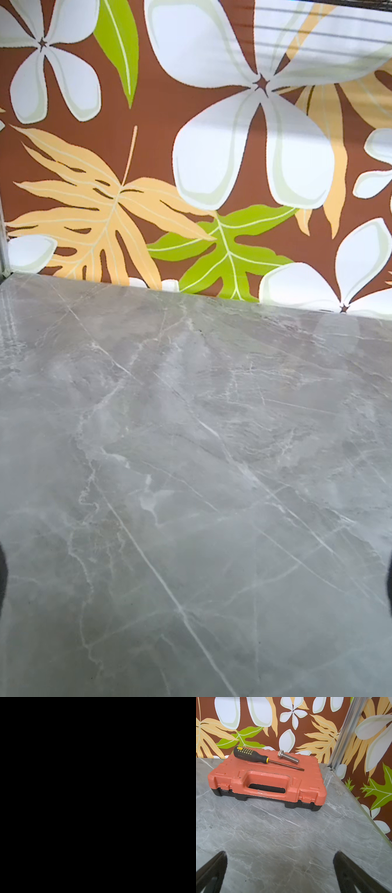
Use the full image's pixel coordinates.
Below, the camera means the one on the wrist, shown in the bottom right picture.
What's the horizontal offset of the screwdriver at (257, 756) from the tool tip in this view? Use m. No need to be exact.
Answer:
The lateral move that lines the hand up with the screwdriver at (257, 756) is 0.06 meters left.
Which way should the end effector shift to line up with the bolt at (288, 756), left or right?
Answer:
To line up with the bolt at (288, 756), the gripper must shift right.
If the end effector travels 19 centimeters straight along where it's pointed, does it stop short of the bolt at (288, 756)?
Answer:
Yes
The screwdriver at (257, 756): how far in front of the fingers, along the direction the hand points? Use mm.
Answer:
The along-axis distance from the fingertips to the screwdriver at (257, 756) works out to 232 millimeters.
